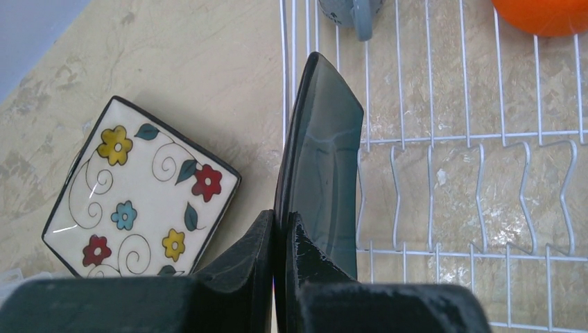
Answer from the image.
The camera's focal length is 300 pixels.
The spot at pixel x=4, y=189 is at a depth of 445 mm.
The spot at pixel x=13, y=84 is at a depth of 452 mm.
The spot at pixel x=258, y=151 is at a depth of 355 mm.
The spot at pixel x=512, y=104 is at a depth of 293 mm.
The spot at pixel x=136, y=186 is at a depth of 355 mm.
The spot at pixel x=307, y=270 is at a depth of 77 mm.
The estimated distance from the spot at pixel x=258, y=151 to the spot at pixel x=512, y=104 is 270 mm.
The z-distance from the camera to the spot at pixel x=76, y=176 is 372 mm.
